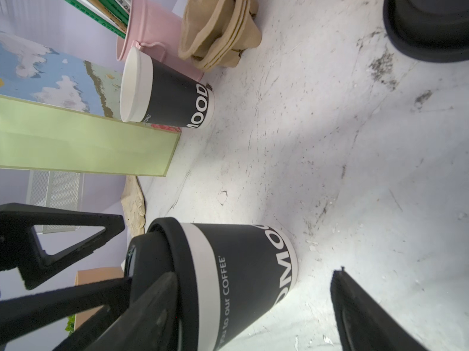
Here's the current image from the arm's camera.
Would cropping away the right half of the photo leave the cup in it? yes
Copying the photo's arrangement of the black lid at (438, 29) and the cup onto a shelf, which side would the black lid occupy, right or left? right
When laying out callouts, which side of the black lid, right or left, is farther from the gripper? right
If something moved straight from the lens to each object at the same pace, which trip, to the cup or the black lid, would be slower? the cup
